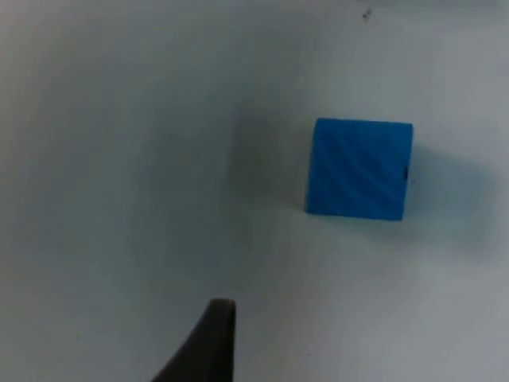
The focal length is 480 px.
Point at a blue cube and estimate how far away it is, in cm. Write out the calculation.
Pixel: (359, 165)
Endpoints: (310, 164), (407, 172)
Apparent span = √((407 − 310)² + (172 − 164)²) = 97 px
True span ≈ 4.9 cm
Depth = focal length × true span / apparent span = 480 × 4.9 / 97 = 24.2 cm
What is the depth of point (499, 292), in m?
0.293
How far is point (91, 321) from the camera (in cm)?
30.7
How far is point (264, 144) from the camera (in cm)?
30.5
